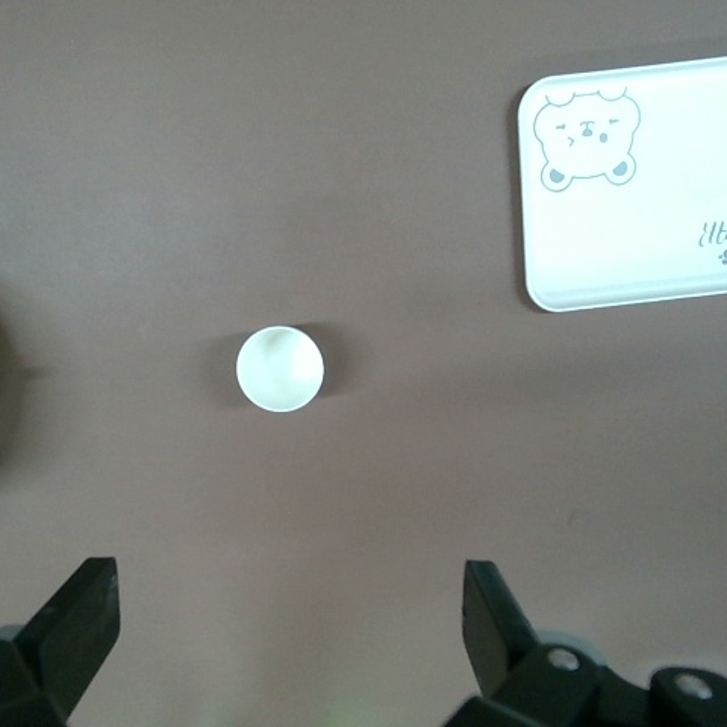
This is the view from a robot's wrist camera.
(1) Quick one: is the cup @ [280, 367] under 4.3 centimeters wide? Answer in JSON.
Solution: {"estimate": false}
(2) How far is the cup @ [280, 367] from where the picture was taken? (in cm) Answer in JSON.
Solution: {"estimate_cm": 56.0}
(3) Could you tell me how far apart the tray @ [664, 173] and the cup @ [280, 367] really are? (in cm) Answer in JSON.
Solution: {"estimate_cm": 41.9}
